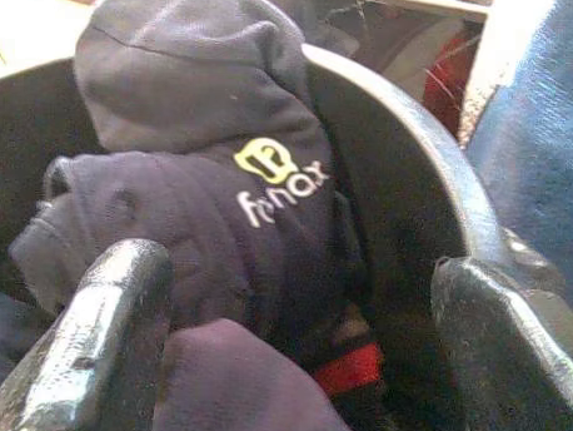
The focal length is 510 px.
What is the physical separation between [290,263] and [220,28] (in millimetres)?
102

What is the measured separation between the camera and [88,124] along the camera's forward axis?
0.276 m

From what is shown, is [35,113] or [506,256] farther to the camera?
[35,113]

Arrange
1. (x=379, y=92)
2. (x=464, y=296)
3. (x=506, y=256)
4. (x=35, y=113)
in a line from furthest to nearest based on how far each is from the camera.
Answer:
(x=35, y=113)
(x=379, y=92)
(x=506, y=256)
(x=464, y=296)

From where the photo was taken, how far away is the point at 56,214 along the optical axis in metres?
0.178

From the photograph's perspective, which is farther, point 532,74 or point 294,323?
point 532,74

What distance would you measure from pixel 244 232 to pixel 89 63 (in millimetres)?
122

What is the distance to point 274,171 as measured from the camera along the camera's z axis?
0.721 ft

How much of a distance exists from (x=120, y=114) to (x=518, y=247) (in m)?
0.185

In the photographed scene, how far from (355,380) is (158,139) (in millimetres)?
143

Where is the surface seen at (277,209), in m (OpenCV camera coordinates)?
(-0.004, -0.002, 0.210)

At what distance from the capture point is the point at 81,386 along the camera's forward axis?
59 mm

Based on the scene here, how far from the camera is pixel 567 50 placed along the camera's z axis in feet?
0.883

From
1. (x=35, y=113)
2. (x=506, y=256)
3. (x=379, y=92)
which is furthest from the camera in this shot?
(x=35, y=113)

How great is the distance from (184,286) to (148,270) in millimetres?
95

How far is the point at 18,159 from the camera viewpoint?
0.275 m

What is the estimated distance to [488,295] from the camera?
0.271ft

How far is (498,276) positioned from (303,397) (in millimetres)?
67

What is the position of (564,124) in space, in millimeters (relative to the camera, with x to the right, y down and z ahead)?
(152, -50, 289)

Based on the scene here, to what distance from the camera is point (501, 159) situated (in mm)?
340

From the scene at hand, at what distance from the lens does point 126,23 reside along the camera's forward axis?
230mm

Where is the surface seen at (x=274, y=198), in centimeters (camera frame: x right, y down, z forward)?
(-0.5, -0.7, 21.2)

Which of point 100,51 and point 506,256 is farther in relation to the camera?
point 100,51
